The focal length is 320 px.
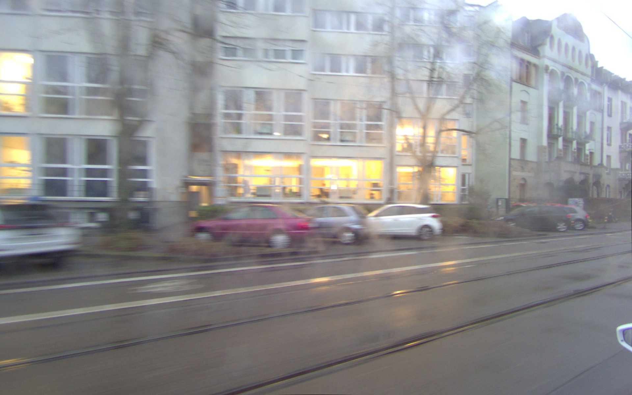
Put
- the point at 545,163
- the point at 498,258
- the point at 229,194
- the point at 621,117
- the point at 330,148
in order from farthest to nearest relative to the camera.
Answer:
the point at 621,117 → the point at 545,163 → the point at 330,148 → the point at 229,194 → the point at 498,258

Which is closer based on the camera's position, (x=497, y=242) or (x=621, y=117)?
(x=497, y=242)

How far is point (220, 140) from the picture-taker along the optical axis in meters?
19.4

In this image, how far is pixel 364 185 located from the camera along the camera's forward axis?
25932 millimetres

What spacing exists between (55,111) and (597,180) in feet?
156

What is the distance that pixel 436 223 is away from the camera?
13.3 metres

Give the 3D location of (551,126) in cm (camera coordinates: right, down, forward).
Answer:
(2399, -724, 3330)

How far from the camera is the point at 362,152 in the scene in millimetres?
21860

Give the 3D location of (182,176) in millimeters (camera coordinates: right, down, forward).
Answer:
(-7818, -1271, 18667)

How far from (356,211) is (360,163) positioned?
10.6 meters

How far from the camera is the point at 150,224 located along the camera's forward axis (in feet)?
51.2

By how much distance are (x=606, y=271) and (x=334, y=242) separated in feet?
24.1

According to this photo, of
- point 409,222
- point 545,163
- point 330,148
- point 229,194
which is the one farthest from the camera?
point 545,163

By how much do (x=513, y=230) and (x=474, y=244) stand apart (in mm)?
4853

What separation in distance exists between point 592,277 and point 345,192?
1620cm

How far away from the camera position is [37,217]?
6.56 metres

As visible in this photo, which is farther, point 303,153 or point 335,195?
point 335,195

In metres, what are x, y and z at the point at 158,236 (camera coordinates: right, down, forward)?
(-5.86, 1.31, 11.89)

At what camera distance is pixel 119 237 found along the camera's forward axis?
9072 mm

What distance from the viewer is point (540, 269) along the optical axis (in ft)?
23.4

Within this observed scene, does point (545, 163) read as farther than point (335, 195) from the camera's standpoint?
Yes

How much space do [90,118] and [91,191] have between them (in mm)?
3259

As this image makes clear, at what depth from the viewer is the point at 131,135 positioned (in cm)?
949
